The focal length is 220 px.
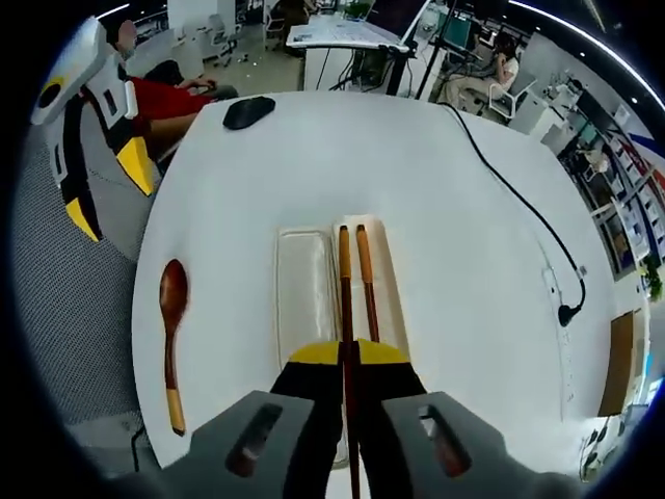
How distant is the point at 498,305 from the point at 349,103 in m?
0.424

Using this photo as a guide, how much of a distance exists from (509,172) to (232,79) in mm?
3105

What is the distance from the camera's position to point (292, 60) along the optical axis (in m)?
2.343

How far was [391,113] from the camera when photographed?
1.215 feet

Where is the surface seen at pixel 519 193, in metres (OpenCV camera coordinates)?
(0.314, -0.089, 0.292)

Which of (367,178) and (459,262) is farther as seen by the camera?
(367,178)

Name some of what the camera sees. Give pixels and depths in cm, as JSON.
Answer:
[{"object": "bench", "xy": [467, 291], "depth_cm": 21.6}]

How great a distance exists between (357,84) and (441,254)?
2.372m

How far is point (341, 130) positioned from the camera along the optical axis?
319mm

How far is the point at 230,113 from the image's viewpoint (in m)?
0.286

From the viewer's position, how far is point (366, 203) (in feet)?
0.834

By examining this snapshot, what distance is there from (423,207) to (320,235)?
0.136 meters

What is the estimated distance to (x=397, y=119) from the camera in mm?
363

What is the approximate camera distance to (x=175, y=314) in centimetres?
15.9

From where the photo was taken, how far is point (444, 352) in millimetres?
183

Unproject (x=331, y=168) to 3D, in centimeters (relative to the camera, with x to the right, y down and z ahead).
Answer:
(-1.4, -9.7, 27.4)

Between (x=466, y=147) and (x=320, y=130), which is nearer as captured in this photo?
(x=320, y=130)

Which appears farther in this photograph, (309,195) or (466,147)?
(466,147)
